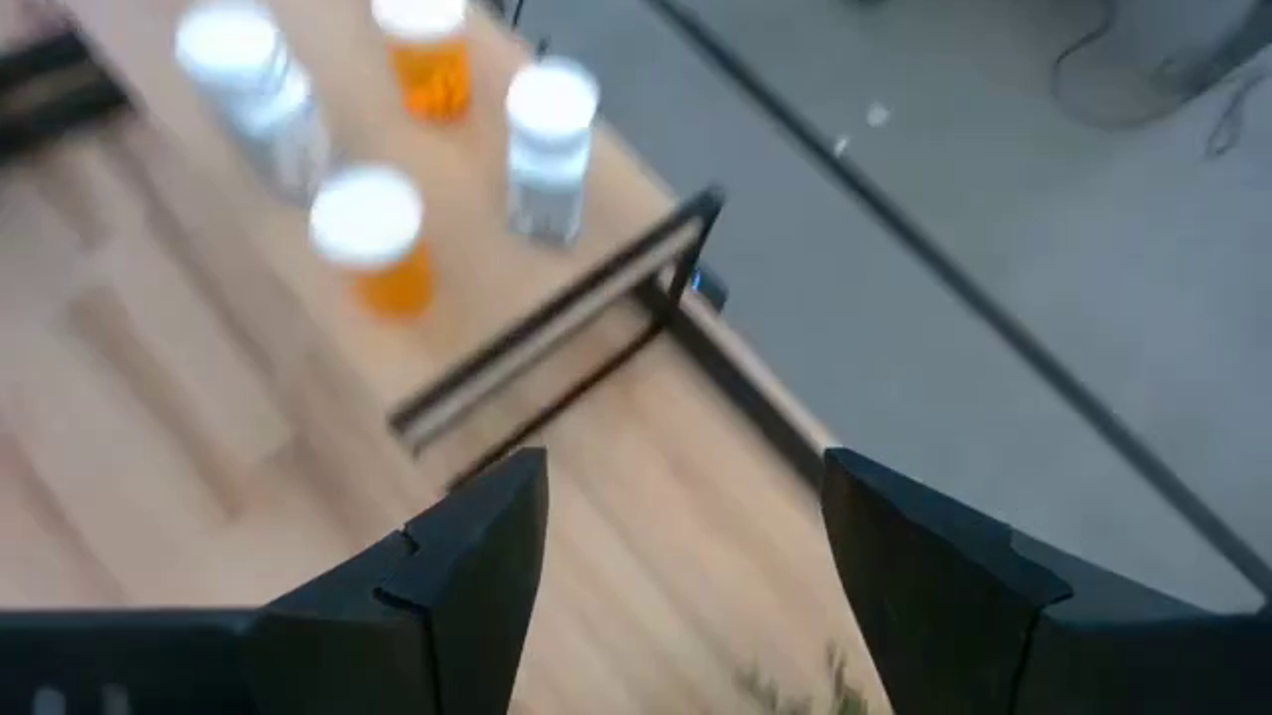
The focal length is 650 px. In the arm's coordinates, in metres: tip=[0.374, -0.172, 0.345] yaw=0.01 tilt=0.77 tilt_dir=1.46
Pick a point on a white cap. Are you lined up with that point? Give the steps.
White cap: at (368, 205)
Where the gripper would land, going straight down: (588, 592)
Gap right in the image ≈ -0.108 m
Gap up in the image ≈ 0.141 m
Image right, in the arm's axes = (cos(yaw), sin(yaw)) = (cos(0.01), sin(0.01)) = (1.000, 0.010)
Image up, in the arm's axes = (-sin(yaw), cos(yaw)) = (-0.010, 1.000)
Move = gap right × image right + gap up × image up = -0.108 × (1.000, 0.010) + 0.141 × (-0.010, 1.000) = (-0.109, 0.140) m
New position = tip + move = (0.374, -0.172) + (-0.109, 0.140) = (0.265, -0.032) m
Distance to move = √((-0.109)² + 0.140²) = 0.177 m
Lined up (within 0.02 m)? 0.177 ≥ 0.02, so no
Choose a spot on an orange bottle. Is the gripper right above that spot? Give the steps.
Orange bottle: at (434, 52)
Where the gripper would land, going straight down: (588, 592)
Gap right in the image ≈ -0.095 m
Gap up in the image ≈ 0.242 m
Image right, in the arm's axes = (cos(yaw), sin(yaw)) = (cos(0.01), sin(0.01)) = (1.000, 0.010)
Image up, in the arm's axes = (-sin(yaw), cos(yaw)) = (-0.010, 1.000)
Move = gap right × image right + gap up × image up = -0.095 × (1.000, 0.010) + 0.242 × (-0.010, 1.000) = (-0.097, 0.241) m
New position = tip + move = (0.374, -0.172) + (-0.097, 0.241) = (0.277, 0.069) m
Distance to move = √((-0.097)² + 0.241²) = 0.260 m
Lined up (within 0.02 m)? 0.260 ≥ 0.02, so no
